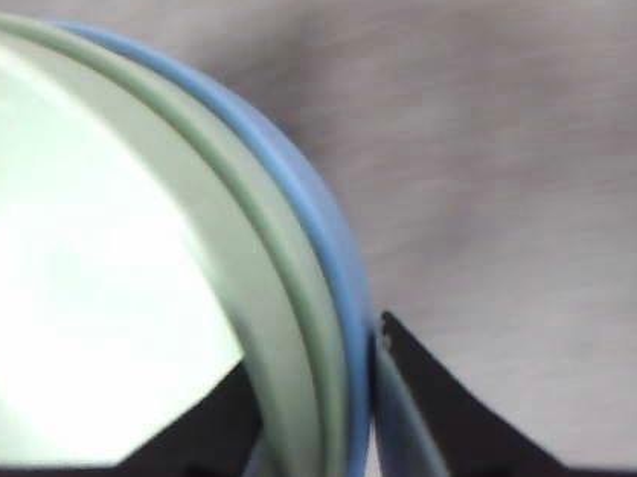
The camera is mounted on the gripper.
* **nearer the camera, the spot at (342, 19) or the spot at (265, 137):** The spot at (265, 137)
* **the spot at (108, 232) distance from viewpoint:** 152 mm
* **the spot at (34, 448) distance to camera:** 168 mm
